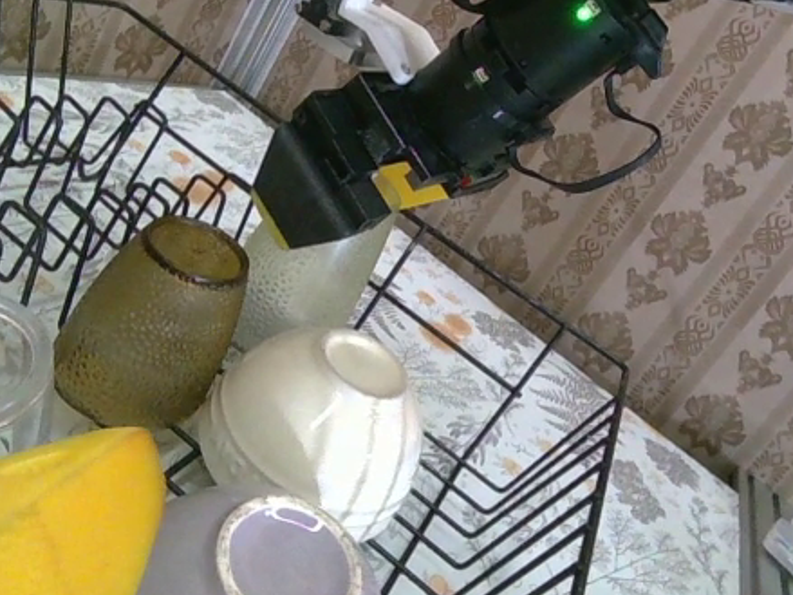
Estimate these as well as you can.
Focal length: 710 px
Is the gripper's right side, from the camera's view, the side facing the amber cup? no
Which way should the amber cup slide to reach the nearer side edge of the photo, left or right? left
